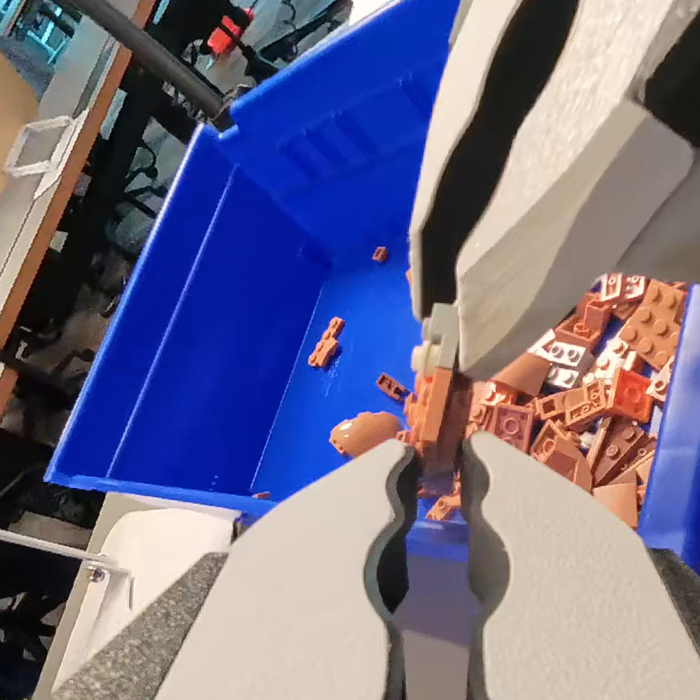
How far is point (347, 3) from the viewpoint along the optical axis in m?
3.164

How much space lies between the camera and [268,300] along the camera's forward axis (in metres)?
0.412

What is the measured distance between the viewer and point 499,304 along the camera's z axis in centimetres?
11.7

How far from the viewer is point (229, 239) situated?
404mm
